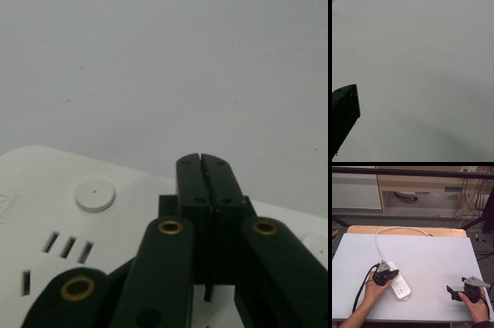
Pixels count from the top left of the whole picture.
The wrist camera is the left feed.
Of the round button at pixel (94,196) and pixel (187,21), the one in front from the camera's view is the round button at pixel (94,196).
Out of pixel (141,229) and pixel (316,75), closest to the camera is pixel (141,229).
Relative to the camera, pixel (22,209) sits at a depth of 10.7 centimetres.
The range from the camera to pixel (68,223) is 10.5 centimetres.
